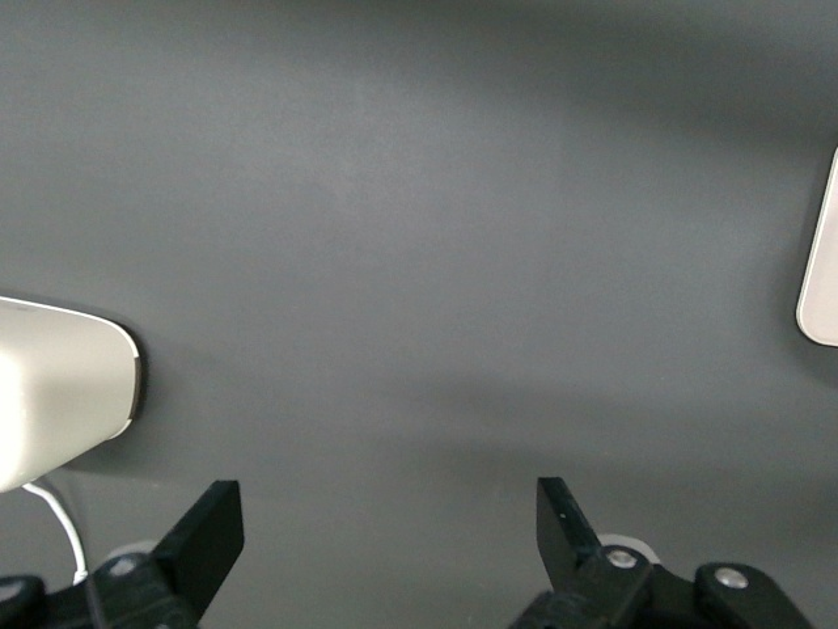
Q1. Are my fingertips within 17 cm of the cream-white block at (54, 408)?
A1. nope

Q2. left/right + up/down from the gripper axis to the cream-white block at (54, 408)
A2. 30.0 cm to the left, 3.4 cm down

